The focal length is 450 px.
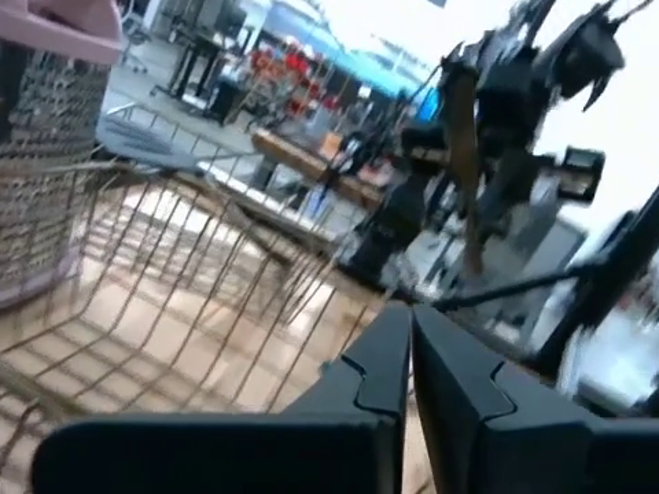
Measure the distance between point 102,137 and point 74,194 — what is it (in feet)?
0.21

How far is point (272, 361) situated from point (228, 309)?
80 mm

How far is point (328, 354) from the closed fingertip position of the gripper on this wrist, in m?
0.39

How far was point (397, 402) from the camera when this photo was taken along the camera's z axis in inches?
2.44

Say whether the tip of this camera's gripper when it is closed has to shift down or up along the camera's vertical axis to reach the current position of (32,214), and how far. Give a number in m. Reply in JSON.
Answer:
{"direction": "up", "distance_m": 0.043}

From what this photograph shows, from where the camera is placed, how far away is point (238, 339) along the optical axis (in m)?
0.45

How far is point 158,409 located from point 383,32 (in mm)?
3908

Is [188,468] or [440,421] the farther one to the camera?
[440,421]

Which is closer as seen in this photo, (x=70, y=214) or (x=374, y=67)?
(x=70, y=214)

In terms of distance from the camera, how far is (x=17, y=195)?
1.029ft

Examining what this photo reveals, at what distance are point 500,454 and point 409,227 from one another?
28.02 inches

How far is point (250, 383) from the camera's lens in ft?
1.32

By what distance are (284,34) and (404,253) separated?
372.0 cm

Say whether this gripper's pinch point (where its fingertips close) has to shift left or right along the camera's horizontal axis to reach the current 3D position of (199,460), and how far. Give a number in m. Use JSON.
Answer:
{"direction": "left", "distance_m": 0.030}

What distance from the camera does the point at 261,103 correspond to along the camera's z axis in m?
4.01

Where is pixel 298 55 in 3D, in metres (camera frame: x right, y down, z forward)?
(-0.262, -1.673, 3.921)

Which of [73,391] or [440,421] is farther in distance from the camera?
[73,391]

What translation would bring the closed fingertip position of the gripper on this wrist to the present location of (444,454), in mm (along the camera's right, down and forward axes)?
(0, 16, -33)

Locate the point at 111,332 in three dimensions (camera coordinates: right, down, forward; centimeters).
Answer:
(-17.8, 7.1, 38.1)

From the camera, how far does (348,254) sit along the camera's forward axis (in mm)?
792

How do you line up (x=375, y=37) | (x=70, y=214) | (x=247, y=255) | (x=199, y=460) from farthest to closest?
(x=375, y=37)
(x=247, y=255)
(x=70, y=214)
(x=199, y=460)

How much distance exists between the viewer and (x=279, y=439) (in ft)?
0.12

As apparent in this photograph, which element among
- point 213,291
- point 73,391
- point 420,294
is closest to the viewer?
point 73,391

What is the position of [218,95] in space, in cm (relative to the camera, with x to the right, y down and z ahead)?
(-97.6, -135.4, 406.4)

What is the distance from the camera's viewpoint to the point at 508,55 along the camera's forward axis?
1.230 ft

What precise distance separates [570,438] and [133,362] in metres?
0.38

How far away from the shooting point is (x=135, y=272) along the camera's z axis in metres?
0.47
